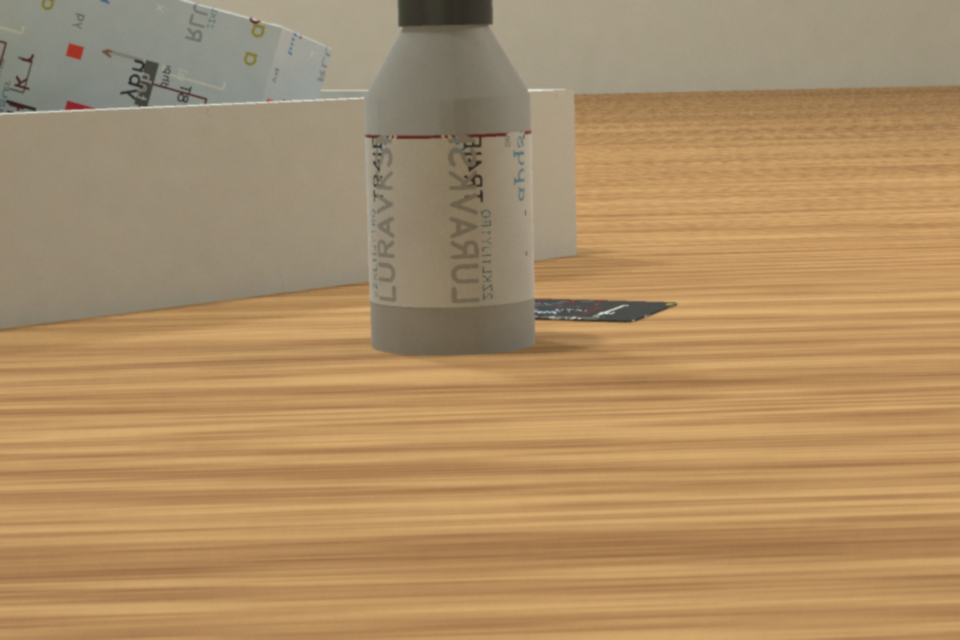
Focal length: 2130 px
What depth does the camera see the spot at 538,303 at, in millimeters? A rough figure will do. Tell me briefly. From the lens, the spot at 538,303 is about 780 mm away.
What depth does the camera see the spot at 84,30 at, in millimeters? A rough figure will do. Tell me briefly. From the lens, the spot at 84,30 is about 900 mm away.
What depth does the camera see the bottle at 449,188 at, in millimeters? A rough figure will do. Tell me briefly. From the lens, the bottle at 449,188 is about 651 mm away.
